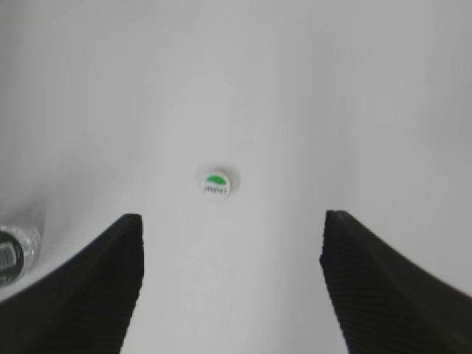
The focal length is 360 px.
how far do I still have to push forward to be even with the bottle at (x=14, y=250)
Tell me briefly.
Still 18.6 centimetres.
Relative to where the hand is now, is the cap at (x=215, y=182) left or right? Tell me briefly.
For the cap at (x=215, y=182), it's left.
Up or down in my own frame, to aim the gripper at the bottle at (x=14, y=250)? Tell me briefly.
Move down.
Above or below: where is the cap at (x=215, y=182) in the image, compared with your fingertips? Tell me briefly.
The cap at (x=215, y=182) appears above the fingertips in the image.
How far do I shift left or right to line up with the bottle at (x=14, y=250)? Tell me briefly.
Best guess: 20.5 centimetres to the left.
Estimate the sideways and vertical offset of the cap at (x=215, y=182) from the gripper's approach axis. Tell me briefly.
It's 1.5 centimetres to the left and 9.2 centimetres down.
